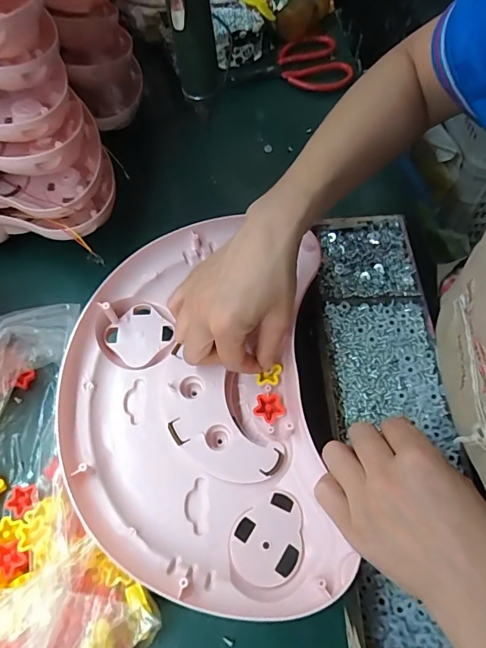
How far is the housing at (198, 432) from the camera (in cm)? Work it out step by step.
Opposite edges: (172, 231), (285, 621)
Physical span ≈ 35.2 cm
Span in pixels = sqrt((285 - 172)^2 + (621 - 231)^2) = 406 px
Focal length ≈ 440 px
Depth = focal length * physical span / span in pixels = 440 * 35.2 / 406 = 38.1 cm
